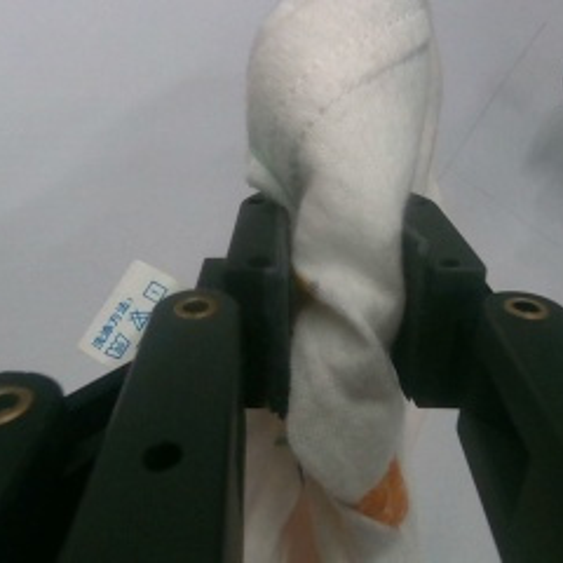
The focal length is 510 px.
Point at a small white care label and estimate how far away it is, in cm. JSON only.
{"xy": [109, 343], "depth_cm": 17.4}
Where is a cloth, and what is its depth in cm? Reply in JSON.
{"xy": [343, 59], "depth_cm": 8.9}
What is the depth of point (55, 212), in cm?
19.2
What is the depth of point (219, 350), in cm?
6.9
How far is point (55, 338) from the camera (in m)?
0.170
